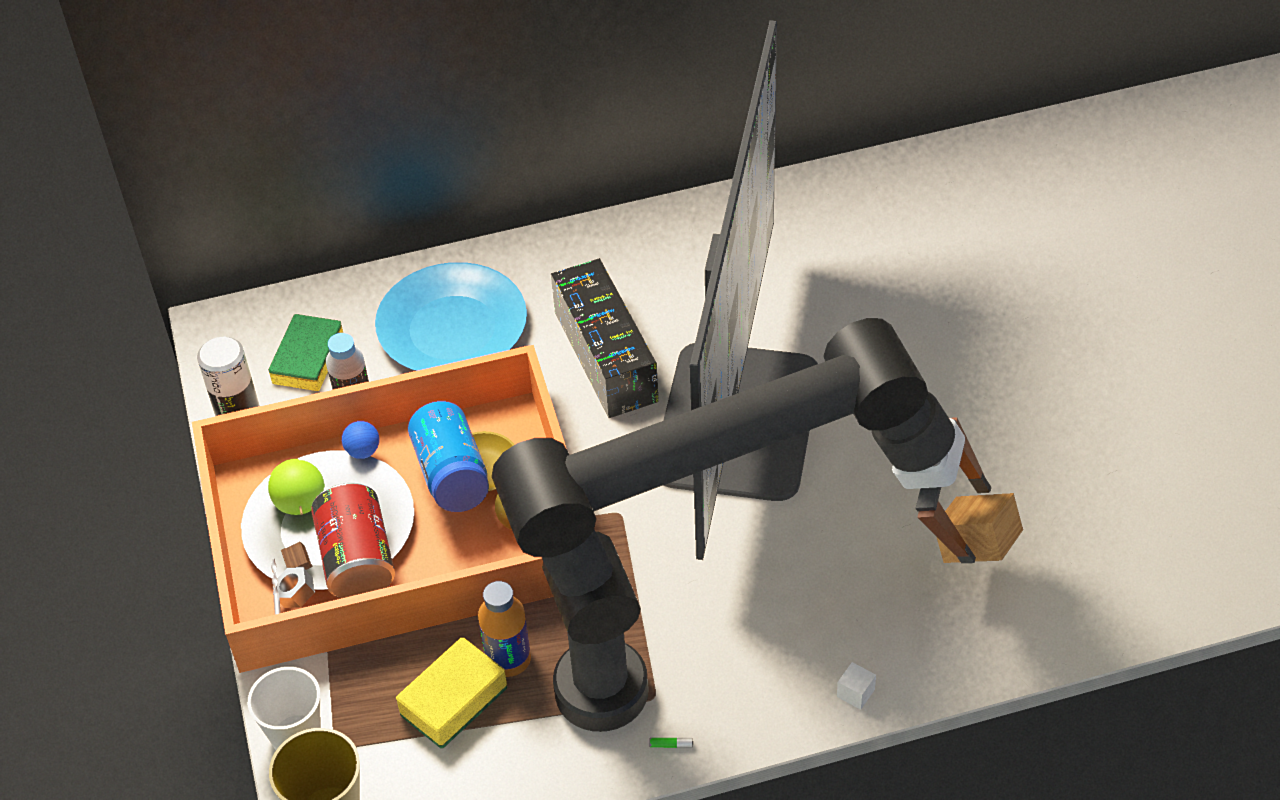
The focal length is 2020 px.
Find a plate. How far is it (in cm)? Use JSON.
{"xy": [449, 315], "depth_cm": 249.0}
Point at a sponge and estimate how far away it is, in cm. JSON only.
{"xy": [452, 692], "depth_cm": 209.9}
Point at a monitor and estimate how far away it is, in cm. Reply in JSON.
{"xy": [733, 319], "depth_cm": 215.5}
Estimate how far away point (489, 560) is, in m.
2.247
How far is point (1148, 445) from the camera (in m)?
2.321
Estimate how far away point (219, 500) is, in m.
2.315
